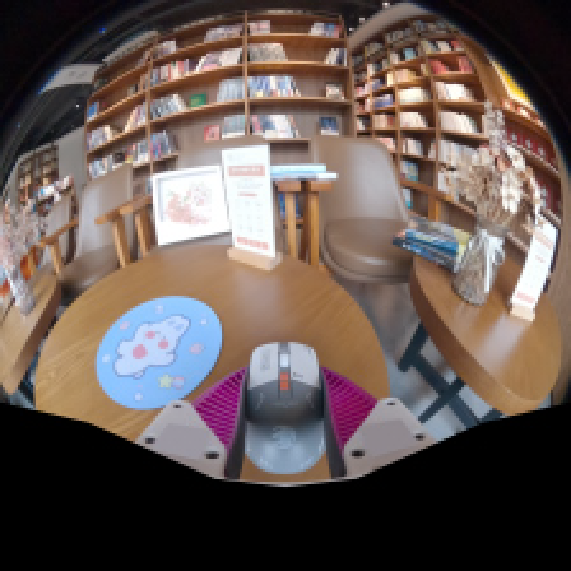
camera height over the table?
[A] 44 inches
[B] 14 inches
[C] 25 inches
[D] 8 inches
[D]
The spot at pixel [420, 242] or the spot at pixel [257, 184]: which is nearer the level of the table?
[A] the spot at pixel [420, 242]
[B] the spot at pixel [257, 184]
[A]
